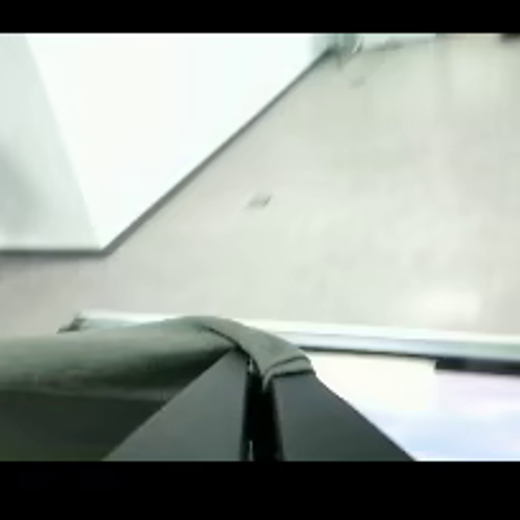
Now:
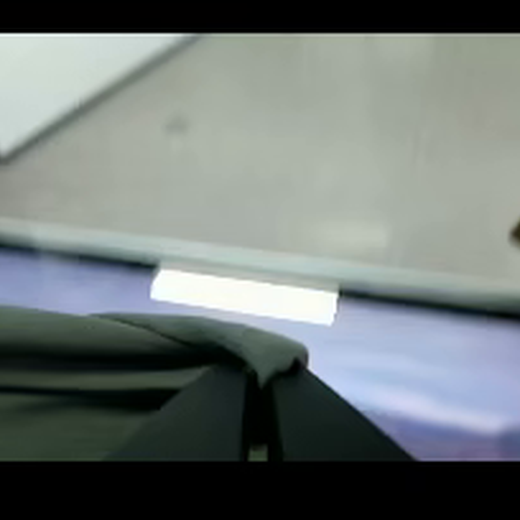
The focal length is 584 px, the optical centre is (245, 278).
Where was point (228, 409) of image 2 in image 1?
on the gripper
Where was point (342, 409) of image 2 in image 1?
on the gripper
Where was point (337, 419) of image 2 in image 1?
on the gripper
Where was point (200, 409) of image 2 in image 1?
on the gripper
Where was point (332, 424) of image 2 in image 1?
on the gripper
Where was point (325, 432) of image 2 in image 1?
on the gripper
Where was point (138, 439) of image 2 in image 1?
on the gripper
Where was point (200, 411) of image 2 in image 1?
on the gripper
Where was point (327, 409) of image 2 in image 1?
on the gripper
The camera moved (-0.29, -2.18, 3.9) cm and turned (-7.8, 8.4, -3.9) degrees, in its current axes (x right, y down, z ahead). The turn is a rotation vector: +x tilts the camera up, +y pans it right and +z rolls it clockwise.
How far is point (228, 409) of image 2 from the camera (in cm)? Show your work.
Match in image 1: it moves with the camera, so can't triangulate
Depth ≈ 11.9 cm
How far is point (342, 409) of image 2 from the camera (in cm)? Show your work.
Match in image 1: it moves with the camera, so can't triangulate
Depth ≈ 12.0 cm
